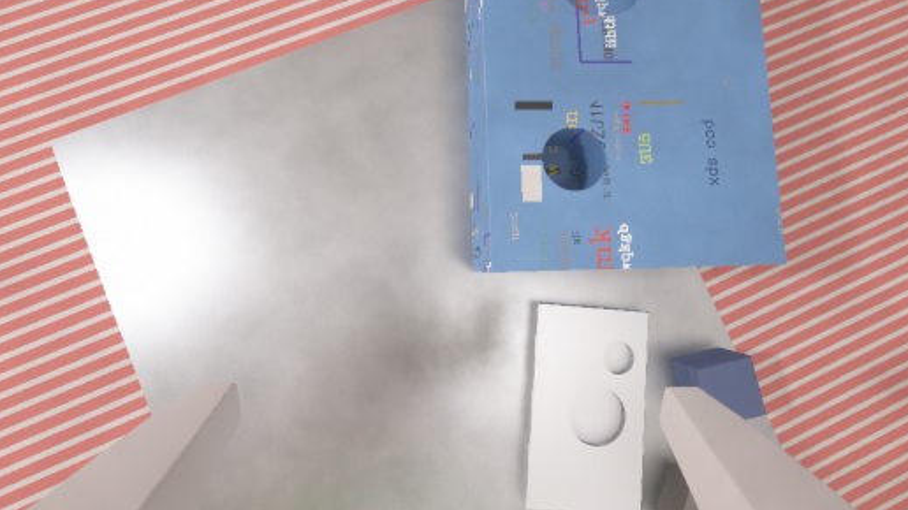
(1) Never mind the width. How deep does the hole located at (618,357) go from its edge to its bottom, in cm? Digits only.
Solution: 0.6
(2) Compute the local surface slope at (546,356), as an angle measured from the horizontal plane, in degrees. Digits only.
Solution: 0
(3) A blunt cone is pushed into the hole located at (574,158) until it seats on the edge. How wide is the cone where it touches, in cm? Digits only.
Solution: 2.7
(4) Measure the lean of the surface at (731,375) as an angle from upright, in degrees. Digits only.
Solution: 90
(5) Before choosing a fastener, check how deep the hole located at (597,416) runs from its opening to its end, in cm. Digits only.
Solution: 0.5
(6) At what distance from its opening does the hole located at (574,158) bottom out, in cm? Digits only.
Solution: 3.2
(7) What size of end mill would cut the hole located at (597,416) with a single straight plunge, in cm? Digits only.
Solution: 3.0
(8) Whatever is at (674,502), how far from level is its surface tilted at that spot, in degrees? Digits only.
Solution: 90
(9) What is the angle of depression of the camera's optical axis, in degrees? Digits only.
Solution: 86
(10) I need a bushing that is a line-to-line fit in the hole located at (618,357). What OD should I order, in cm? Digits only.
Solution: 1.7
